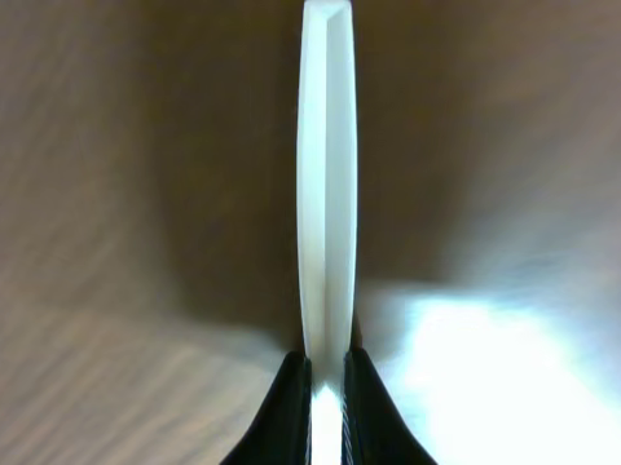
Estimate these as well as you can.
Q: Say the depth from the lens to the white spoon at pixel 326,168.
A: 81 mm
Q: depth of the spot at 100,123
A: 85 mm
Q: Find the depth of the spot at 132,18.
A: 77 mm
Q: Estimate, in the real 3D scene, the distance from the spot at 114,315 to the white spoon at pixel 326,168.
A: 63 mm
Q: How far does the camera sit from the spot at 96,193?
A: 91 mm
